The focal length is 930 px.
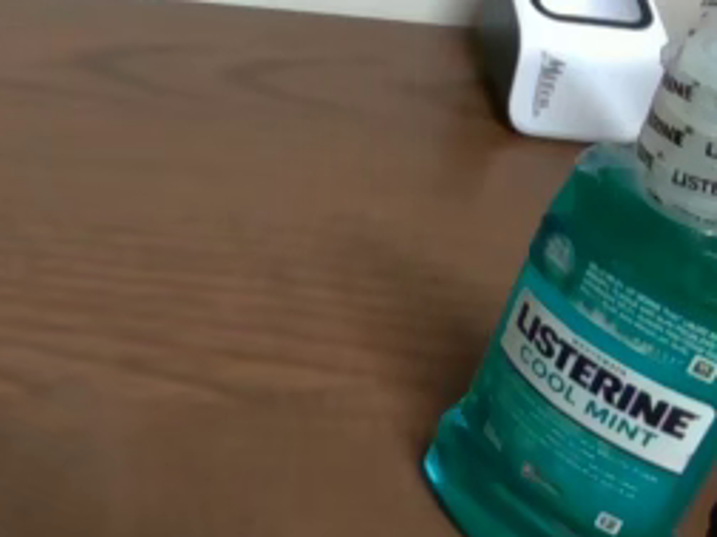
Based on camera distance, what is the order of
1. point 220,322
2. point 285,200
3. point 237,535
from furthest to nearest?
point 285,200
point 220,322
point 237,535

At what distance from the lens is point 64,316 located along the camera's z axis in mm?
346

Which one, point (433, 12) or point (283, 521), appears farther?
point (433, 12)

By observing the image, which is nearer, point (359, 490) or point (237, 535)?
point (237, 535)

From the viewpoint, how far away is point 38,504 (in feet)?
0.93

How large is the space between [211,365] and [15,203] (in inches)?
4.90

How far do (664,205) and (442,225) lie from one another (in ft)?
0.72

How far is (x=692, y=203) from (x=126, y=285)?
225 millimetres

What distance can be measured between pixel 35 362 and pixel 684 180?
0.739 ft

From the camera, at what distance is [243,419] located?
12.86 inches

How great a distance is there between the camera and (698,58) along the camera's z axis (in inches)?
8.04

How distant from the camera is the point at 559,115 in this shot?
0.52 m

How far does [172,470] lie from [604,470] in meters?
0.13

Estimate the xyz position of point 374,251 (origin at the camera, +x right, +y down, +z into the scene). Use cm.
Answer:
(0.6, -0.8, 41.6)

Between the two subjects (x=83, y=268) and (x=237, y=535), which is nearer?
(x=237, y=535)

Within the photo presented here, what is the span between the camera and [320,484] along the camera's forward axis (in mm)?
314

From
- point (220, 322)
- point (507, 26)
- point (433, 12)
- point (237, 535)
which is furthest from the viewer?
point (433, 12)

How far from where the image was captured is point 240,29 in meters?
0.57

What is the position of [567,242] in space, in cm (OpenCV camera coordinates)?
(5.2, -0.7, 24.0)

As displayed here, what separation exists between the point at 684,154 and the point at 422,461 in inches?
6.17

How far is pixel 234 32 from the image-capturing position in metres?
0.56

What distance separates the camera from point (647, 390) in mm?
240

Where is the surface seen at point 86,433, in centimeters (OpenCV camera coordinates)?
(-9.1, 5.5, 30.7)
